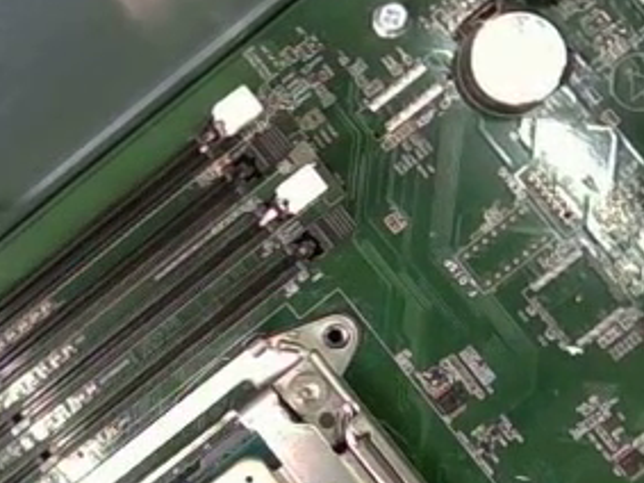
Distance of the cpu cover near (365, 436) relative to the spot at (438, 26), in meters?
Roughly 0.089 meters in a straight line.

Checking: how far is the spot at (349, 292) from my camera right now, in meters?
Roughly 0.199 meters.

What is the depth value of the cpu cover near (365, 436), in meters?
Somewhere near 0.192 meters.

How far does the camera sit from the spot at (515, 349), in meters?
The camera is 0.201 meters from the spot at (515, 349).

